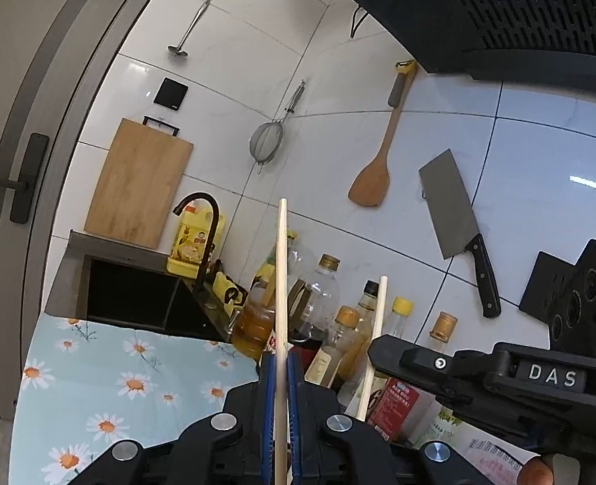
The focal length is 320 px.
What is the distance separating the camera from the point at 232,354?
60.9 cm

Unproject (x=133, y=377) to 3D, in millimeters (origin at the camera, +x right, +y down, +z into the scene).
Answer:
(-246, 195, 394)

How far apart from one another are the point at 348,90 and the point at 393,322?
64.3cm

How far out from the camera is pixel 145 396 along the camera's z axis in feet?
1.202

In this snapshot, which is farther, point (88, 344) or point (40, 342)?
point (88, 344)

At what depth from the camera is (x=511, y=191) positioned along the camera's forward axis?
417 mm

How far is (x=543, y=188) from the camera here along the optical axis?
374mm

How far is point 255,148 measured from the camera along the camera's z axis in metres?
0.981

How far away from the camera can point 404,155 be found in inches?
23.84

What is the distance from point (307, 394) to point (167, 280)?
96.0cm

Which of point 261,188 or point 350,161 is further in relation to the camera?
point 261,188

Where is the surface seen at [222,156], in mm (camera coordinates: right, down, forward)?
(-252, -296, 1038)

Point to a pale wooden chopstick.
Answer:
(281,266)

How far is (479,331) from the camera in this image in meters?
0.405

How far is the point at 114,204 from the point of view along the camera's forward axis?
859 millimetres

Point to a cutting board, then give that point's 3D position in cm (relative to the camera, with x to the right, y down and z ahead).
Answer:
(138, 184), at (-49.3, -19.2, 89.0)

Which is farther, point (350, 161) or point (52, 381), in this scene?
point (350, 161)

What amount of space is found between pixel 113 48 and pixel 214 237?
73.5cm

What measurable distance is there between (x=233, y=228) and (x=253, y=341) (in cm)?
56.2
